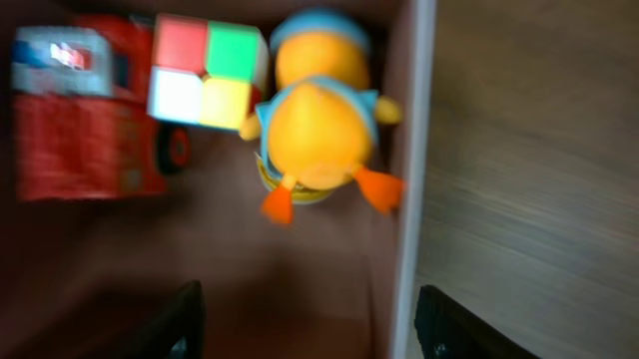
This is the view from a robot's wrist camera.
> Which has less clearance from the photo's top edge, the red toy @ 98,151 or the cube @ 210,76?
the cube
> Would a gripper starting at the left edge of the image have less or more risk of hitting the red toy @ 98,151 than one at the right edge?
more
> If this photo were rotated a quarter turn clockwise, which part would the red toy @ 98,151 end up in, top or bottom?
top
> Seen by the camera, which item is not farther left, the cube @ 210,76 or the blue-and-orange toy @ 316,126?
the blue-and-orange toy
> With a barrier placed midway between the cube @ 210,76 and the blue-and-orange toy @ 316,126, which side of it in the image, right or left, would the arm reach to grab the cube @ 210,76?
left
